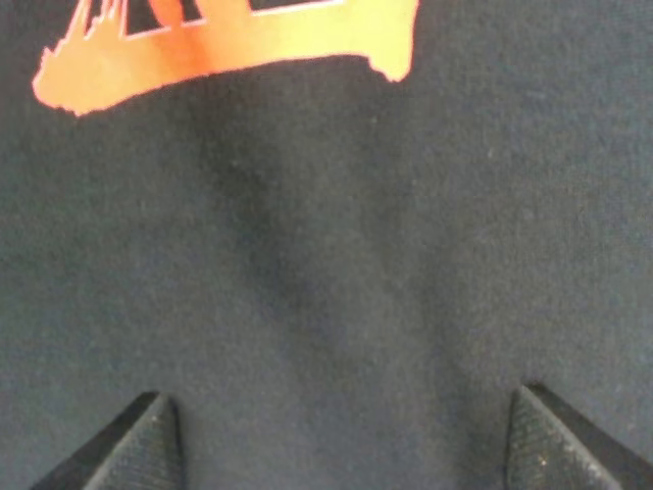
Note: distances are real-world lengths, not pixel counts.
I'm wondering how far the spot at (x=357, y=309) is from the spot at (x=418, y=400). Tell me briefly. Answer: approx 24 millimeters
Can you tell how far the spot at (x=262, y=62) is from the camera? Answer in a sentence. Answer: The spot at (x=262, y=62) sits about 101 millimeters away.
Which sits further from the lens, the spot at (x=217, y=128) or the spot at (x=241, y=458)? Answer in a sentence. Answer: The spot at (x=241, y=458), it's more distant.
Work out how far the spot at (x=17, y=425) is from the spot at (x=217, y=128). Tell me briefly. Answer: Approximately 77 millimeters.
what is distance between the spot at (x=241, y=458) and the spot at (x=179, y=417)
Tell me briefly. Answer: Close to 16 millimeters.
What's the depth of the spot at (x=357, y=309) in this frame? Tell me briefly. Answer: Somewhere near 116 millimeters.
